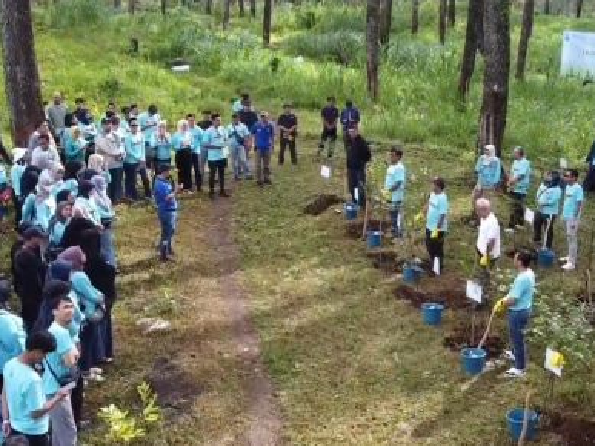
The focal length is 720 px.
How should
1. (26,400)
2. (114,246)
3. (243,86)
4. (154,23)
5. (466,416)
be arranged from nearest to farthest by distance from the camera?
(26,400) → (466,416) → (114,246) → (243,86) → (154,23)

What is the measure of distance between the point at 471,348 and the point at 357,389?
1.44 m

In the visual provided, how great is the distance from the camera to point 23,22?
1363 cm

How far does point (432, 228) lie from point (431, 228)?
43 mm

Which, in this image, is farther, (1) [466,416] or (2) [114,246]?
(2) [114,246]

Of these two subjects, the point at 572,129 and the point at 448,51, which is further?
the point at 448,51

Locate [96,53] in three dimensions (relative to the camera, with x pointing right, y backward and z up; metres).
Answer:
(-7.06, -25.73, 5.99)

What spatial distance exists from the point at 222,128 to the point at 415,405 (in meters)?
8.36

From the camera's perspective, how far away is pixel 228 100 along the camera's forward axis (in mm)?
23280

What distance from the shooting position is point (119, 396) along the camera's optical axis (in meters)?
7.78

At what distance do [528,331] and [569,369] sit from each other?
2.02 ft

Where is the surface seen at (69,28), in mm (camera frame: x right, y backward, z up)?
(-8570, -27676, 7365)

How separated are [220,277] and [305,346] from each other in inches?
106

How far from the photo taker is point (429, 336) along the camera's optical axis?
8864 millimetres

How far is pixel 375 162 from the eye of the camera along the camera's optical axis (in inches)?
623

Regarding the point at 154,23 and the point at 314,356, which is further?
the point at 154,23

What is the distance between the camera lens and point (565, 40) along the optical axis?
1862 centimetres

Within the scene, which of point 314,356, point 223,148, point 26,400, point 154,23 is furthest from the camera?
point 154,23

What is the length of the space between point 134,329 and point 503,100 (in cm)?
817

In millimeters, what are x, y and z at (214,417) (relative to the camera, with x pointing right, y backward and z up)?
(-838, -7441, -1981)

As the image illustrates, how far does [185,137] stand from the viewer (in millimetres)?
14240

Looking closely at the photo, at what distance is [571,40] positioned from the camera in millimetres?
18611

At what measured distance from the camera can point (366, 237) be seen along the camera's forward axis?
39.8ft
